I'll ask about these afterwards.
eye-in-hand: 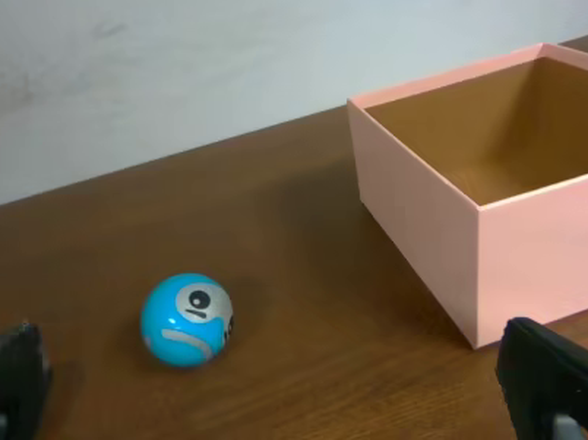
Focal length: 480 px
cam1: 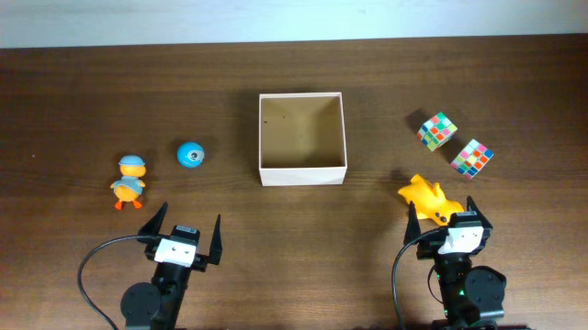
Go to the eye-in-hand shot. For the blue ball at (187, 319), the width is 5.6 centimetres.
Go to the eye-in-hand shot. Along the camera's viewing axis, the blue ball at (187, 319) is 28.6 centimetres out.
